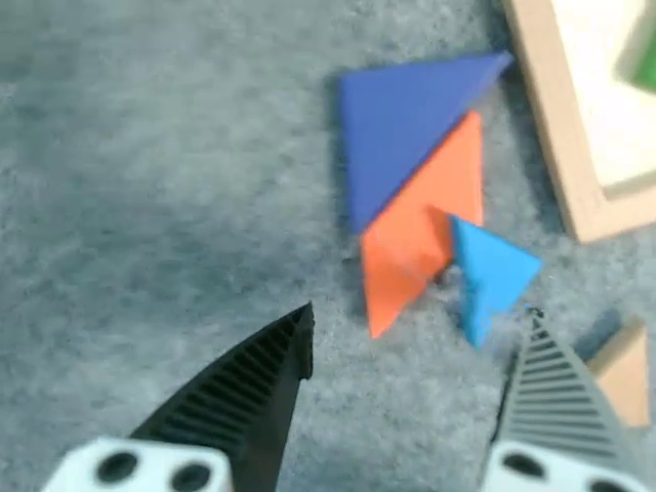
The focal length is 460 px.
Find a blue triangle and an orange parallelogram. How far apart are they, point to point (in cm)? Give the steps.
Blue triangle: pixel (402, 108), depth ≈ 13.1 cm
Orange parallelogram: pixel (406, 246), depth ≈ 13.9 cm
Difference across the image ≈ 3.9 cm
Depth difference = 13.9 − 13.1 = 0.8 cm
Straight-line distance = √(difference across the image² + depth difference²) = √(3.9² + 0.8²) = 4.0 cm
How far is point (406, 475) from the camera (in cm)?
16.7
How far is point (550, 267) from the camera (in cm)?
14.3
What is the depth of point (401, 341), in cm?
15.6
